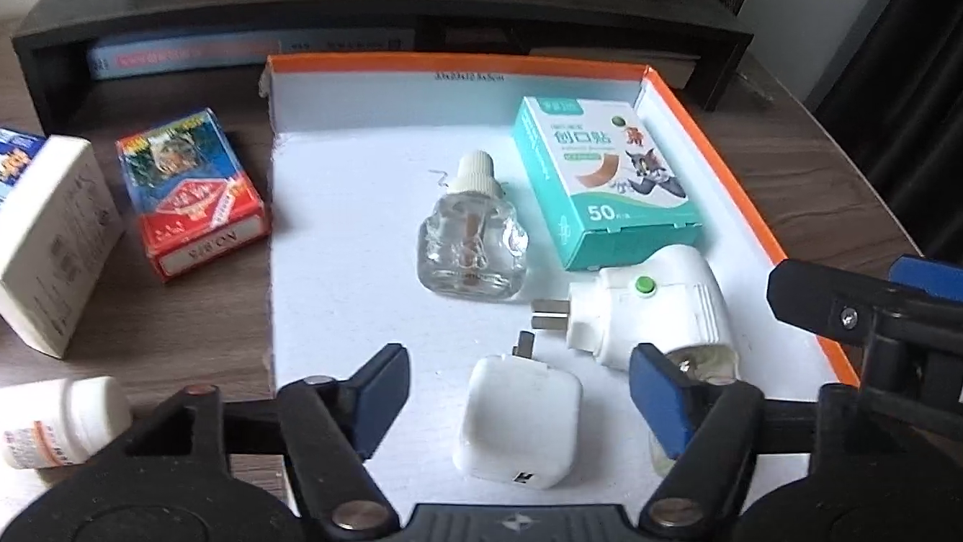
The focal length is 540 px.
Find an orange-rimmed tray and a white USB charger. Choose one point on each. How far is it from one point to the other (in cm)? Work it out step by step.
Orange-rimmed tray: at (740, 201), depth: about 25.6 cm
White USB charger: at (521, 421), depth: about 17.5 cm
Offset across the image: about 13.7 cm
Depth offset = 25.6 - 17.5 = 8.1 cm
Total distance = sqrt(offset across the image^2 + depth offset^2) = sqrt(13.7^2 + 8.1^2) = 15.9 cm
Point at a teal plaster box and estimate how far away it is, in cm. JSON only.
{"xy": [607, 190], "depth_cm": 25.6}
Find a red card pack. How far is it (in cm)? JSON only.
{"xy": [189, 190], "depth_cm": 21.6}
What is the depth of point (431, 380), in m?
0.206
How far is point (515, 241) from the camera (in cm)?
23.3
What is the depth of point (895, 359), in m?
0.074
